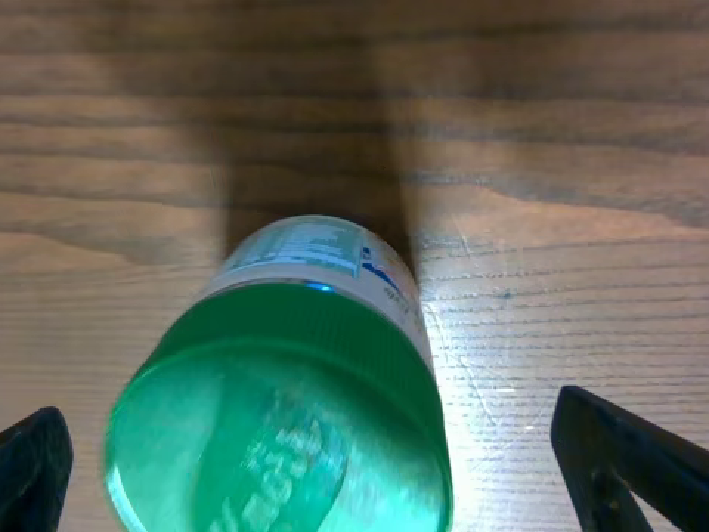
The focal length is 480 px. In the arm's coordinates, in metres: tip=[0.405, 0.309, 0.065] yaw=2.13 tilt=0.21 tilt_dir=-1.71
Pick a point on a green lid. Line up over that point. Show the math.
Green lid: pixel (276, 430)
Going straight down, the gripper lands at: (298, 439)
Error right in the picture ≈ -0.002 m
Error up in the picture ≈ 0.010 m
Picture right, in the arm's axes = (cos(yaw), sin(yaw)) = (cos(2.13), sin(2.13)) = (-0.531, 0.848)
Picture up, in the arm's axes = (-sin(yaw), cos(yaw)) = (-0.848, -0.531)
Move = error right × picture right + error up × picture up = -0.002 × (-0.531, 0.848) + 0.010 × (-0.848, -0.531) = (-0.007, -0.007) m
Target = tip + move = (0.405, 0.309) + (-0.007, -0.007) = (0.398, 0.302) m
Distance to move = √((-0.007)² + (-0.007)²) = 0.010 m
Lined up before moving (within 0.02 m)? 0.010 < 0.02, so yes
